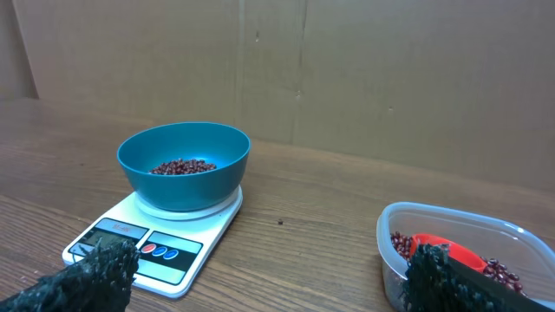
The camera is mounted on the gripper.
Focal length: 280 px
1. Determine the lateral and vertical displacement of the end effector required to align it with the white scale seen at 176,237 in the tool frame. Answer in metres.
Left by 0.12 m and down by 0.15 m
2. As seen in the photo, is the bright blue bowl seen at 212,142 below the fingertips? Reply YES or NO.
NO
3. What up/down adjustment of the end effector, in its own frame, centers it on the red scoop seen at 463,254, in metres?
Down by 0.14 m
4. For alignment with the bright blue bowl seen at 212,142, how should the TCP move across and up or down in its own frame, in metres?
Left by 0.10 m and down by 0.10 m
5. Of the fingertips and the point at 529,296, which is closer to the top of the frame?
The fingertips
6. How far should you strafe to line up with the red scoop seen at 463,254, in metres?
Right by 0.19 m
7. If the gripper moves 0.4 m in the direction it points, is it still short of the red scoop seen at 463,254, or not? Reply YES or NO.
NO
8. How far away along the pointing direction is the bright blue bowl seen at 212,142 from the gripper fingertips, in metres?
0.34 m
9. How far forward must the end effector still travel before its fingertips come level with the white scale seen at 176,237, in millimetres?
186 mm
